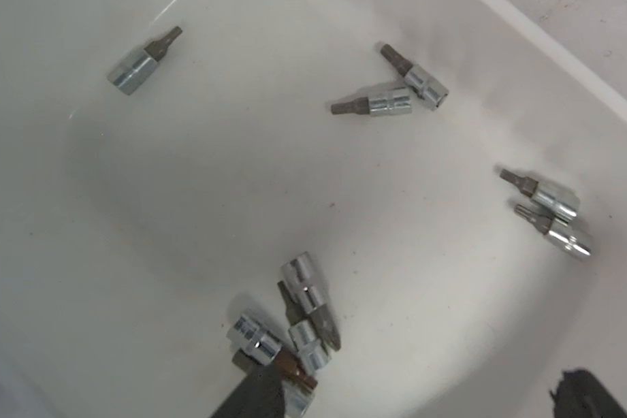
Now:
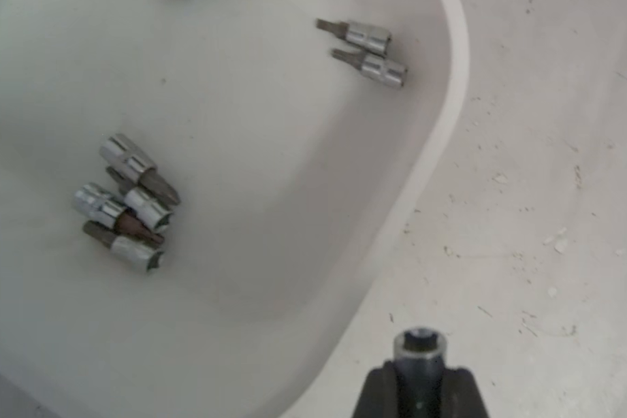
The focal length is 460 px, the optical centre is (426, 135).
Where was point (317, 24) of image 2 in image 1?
[500, 172]
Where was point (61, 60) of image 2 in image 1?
[225, 162]
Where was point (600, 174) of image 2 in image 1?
out of view
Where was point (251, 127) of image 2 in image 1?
[419, 272]
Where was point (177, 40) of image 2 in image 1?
[351, 163]
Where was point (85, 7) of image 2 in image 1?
[257, 108]
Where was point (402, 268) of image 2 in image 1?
out of view
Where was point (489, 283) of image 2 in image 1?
out of view
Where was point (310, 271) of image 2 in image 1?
out of view
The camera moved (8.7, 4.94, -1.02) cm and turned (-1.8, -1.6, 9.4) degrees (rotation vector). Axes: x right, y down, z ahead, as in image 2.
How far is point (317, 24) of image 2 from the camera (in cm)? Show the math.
Same point in image 1: (500, 172)
Lens distortion: small, but non-square pixels can throw off triangulation
Depth ≈ 20.5 cm
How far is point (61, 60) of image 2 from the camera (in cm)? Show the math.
Same point in image 1: (225, 162)
Lens distortion: small
Without the rotation = (225, 162) rotated by (1.8, 1.6, -9.4) degrees = (246, 178)
Disparity in x = 246 − 61 = 185 px
Pixels from centre = 246 − 426 = -180 px
Depth = (focal length × move right − pixels from centre × move ahead) ÷ disparity = (460 × 8.7 − (-180) × (-1.02)) ÷ 185 = (4002 − 183.6) ÷ 185 = 3818.4 ÷ 185 = 20.6 cm
